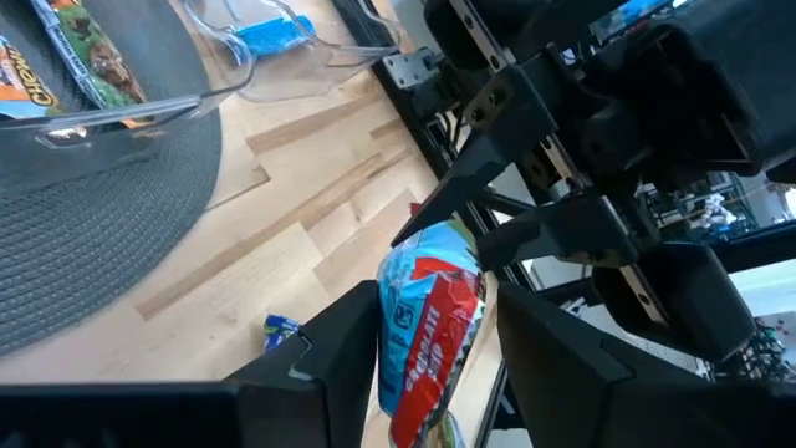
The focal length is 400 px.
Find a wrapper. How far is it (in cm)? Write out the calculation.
Position in the image: (429, 273)
Opposite edges: (379, 334), (475, 334)
Size in pixels = 475 − 379 = 96 px
Actual size ≈ 2.2 cm
Depth = focal length × actual size / size in pixels = 400 × 2.2 / 96 = 9.2 cm
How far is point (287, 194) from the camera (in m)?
0.383
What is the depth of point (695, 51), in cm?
11.4
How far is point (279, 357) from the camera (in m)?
0.065
